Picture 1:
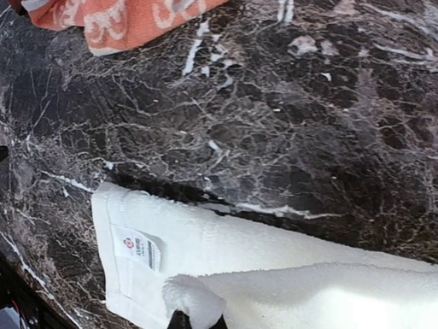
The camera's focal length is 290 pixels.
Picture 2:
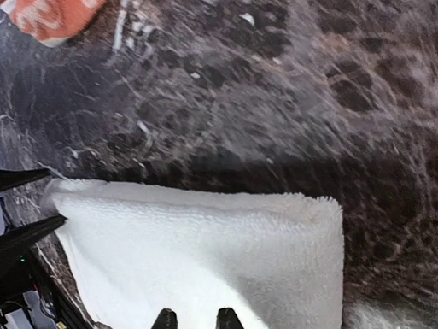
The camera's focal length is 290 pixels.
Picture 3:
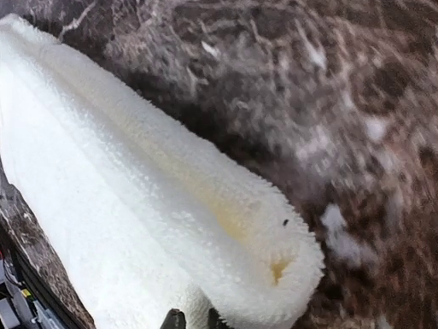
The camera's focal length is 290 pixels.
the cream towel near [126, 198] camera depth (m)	0.092
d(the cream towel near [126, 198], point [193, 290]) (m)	0.037
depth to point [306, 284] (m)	0.073
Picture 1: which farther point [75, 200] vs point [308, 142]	point [75, 200]
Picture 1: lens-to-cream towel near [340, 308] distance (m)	0.105
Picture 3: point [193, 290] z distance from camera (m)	0.087
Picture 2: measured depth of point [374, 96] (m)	0.084
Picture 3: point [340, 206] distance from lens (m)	0.068
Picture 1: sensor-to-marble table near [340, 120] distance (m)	0.152
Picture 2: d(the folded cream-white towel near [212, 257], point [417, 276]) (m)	0.089
